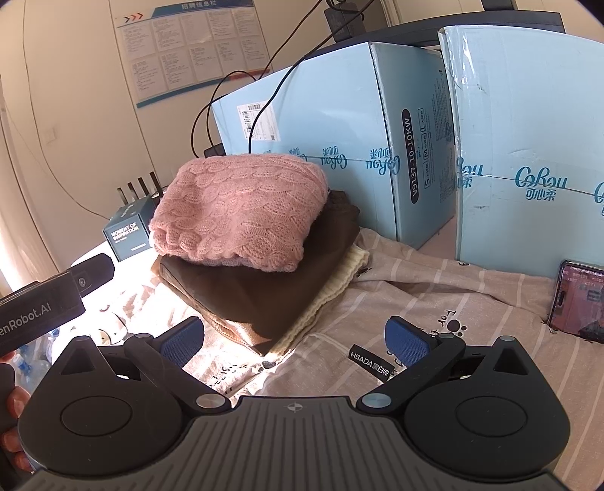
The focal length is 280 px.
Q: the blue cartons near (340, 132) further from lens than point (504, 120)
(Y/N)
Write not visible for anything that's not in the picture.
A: Y
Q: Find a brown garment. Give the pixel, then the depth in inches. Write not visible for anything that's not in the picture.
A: (264, 295), 10.5 inches
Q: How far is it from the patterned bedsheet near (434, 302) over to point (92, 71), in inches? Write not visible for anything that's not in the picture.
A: 85.0 inches
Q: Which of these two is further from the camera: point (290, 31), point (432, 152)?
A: point (290, 31)
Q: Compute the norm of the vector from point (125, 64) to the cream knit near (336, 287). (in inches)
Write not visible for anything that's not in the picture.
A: 81.0 inches
